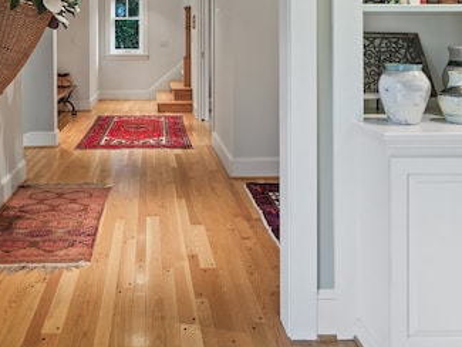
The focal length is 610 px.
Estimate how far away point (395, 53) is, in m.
2.547
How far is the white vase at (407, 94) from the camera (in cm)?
213.7
